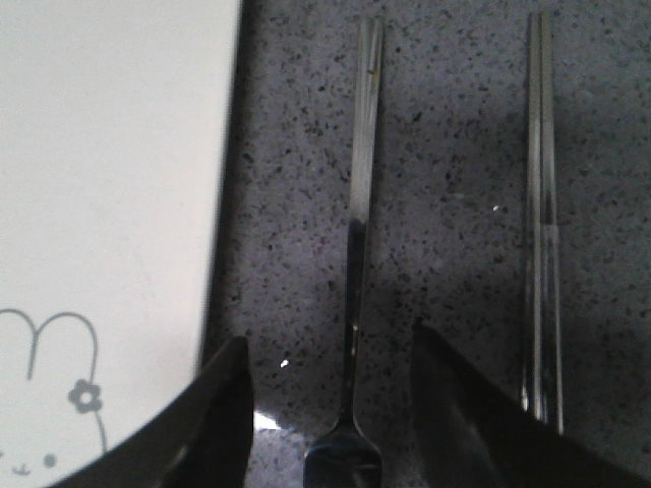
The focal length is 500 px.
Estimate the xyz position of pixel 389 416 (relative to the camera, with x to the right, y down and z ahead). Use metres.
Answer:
(0.022, 0.060, 0.165)

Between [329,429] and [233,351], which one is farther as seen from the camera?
[329,429]

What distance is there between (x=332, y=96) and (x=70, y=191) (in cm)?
10.0

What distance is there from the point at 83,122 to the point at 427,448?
16.0cm

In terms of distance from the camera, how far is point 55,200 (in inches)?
7.18

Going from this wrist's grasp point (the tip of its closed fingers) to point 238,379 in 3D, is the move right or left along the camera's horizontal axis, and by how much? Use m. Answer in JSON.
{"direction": "left", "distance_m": 0.019}

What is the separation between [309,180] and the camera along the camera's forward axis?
17.7cm

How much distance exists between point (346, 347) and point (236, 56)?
11.1 cm

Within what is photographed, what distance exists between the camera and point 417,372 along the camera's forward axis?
0.108 metres

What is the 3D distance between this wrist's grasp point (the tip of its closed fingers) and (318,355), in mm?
54

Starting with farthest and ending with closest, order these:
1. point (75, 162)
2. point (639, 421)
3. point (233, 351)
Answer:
point (75, 162) > point (639, 421) > point (233, 351)

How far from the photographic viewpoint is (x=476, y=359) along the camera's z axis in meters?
0.165

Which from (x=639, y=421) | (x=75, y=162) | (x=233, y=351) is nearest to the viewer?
(x=233, y=351)

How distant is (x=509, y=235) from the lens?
16.9cm

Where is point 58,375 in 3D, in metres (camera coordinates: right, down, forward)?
(-0.091, 0.049, 0.174)

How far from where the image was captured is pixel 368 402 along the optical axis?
166mm

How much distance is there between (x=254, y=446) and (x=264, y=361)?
28 millimetres

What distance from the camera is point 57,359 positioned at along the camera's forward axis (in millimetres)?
175

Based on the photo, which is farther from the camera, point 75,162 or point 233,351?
point 75,162

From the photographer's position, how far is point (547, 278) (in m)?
0.164

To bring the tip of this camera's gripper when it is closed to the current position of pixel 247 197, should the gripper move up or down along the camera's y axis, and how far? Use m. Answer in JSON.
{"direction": "up", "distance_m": 0.044}

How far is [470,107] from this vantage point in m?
0.175

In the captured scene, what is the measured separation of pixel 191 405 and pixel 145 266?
0.103 m

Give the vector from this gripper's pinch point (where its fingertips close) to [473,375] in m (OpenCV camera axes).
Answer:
(0.024, -0.006, -0.026)

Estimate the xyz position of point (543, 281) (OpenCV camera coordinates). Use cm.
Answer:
(7.2, 1.6, 16.5)

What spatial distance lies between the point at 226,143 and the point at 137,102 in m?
0.036
